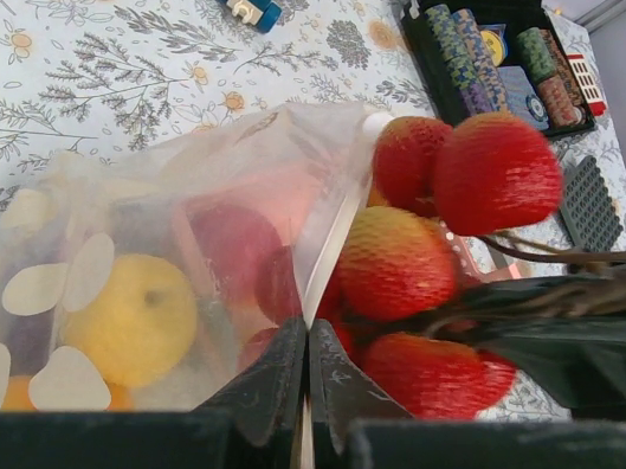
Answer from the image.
The breadth of the red fruit at (497, 174) is about 3.7 cm.
The distance from the camera to the red fruit at (497, 174) is 15.0 cm.
